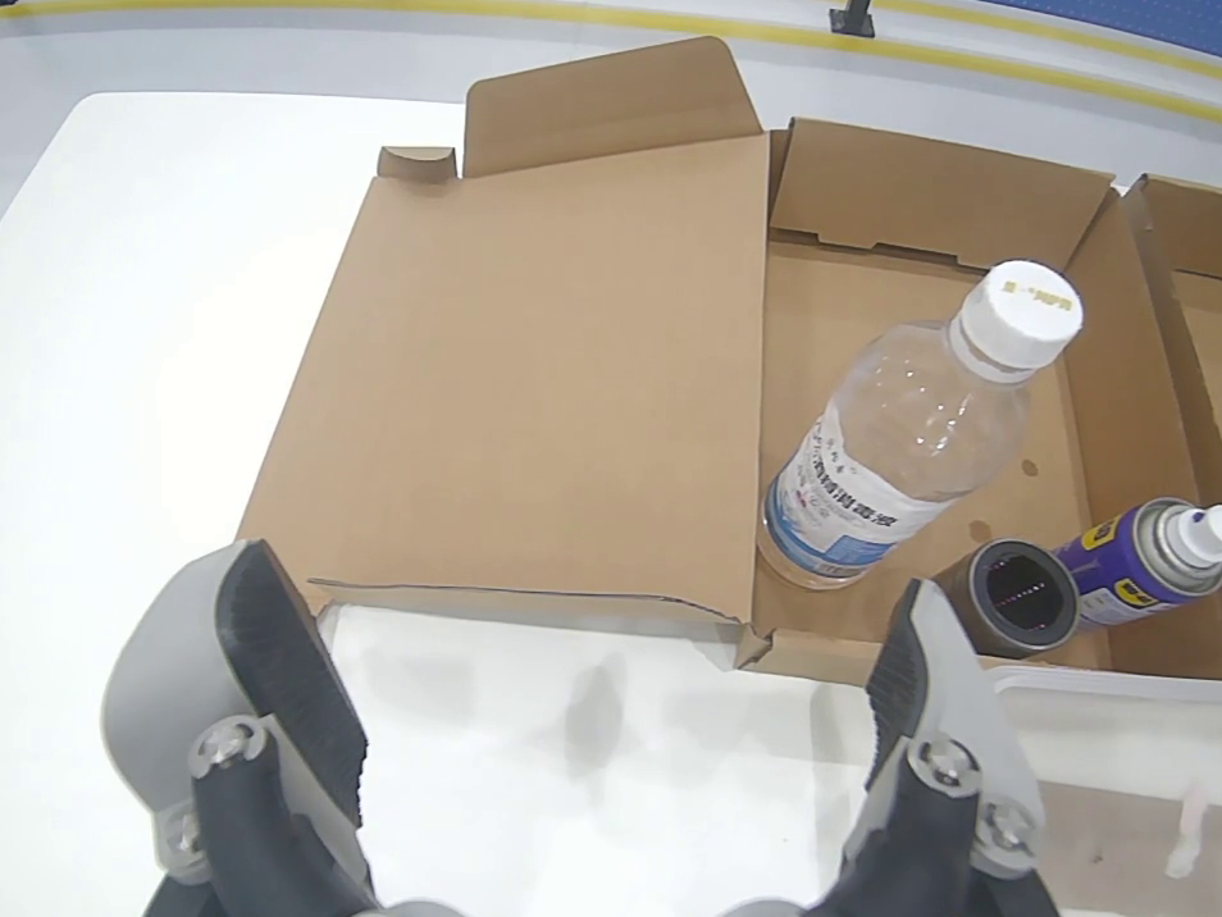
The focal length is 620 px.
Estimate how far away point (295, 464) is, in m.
0.342
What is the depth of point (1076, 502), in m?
0.348
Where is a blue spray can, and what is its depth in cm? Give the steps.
Position in the image: (1164, 552)
Opposite edges: (1136, 506), (1176, 606)
Apparent span = √((1176 − 1136)² + (606 − 506)²) = 108 px
Physical span ≈ 4.3 cm
Depth = focal length × physical span ÷ apparent span = 620 × 4.3 ÷ 108 = 24.7 cm
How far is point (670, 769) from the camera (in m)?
0.296
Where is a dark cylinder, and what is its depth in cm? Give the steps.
Position in the image: (1011, 594)
Opposite edges: (984, 546), (1046, 651)
Apparent span = √((1046 − 984)² + (651 − 546)²) = 122 px
Physical span ≈ 4.9 cm
Depth = focal length × physical span ÷ apparent span = 620 × 4.9 ÷ 122 = 24.9 cm
